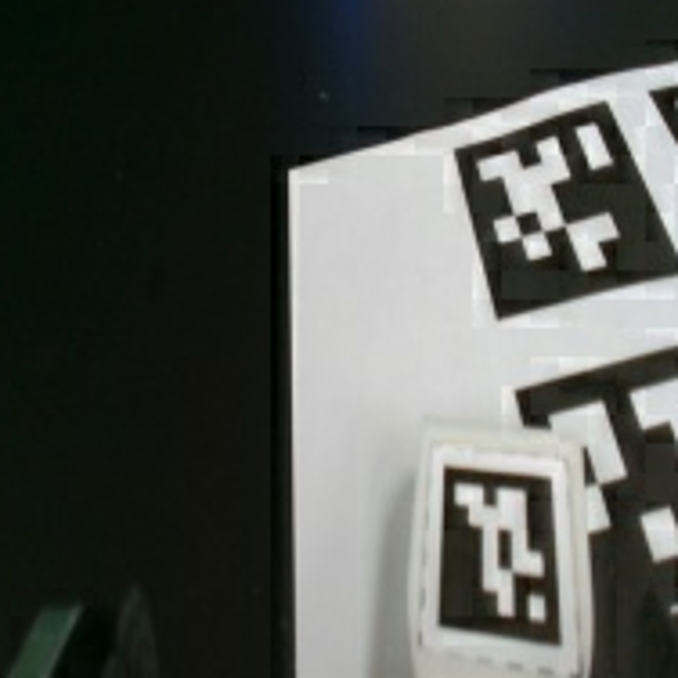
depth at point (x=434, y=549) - 9.7 centimeters
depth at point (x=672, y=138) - 16.4 centimeters
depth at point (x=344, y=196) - 17.7 centimeters
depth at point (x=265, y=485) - 12.9 centimeters
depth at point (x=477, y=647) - 8.9 centimeters
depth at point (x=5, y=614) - 12.5 centimeters
